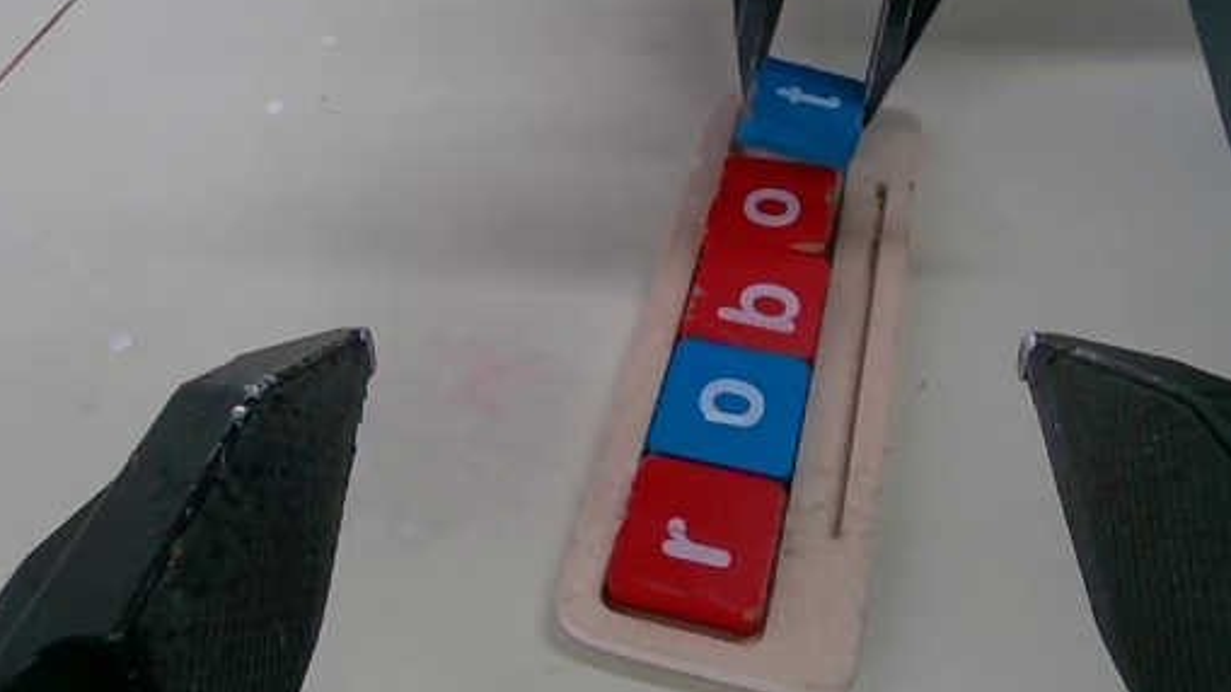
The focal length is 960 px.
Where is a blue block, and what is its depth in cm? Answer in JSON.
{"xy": [734, 402], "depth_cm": 20.7}
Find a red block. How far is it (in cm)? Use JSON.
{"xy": [695, 552], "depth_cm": 18.6}
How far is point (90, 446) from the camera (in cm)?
20.8
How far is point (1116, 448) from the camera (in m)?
0.085
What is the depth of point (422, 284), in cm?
23.6
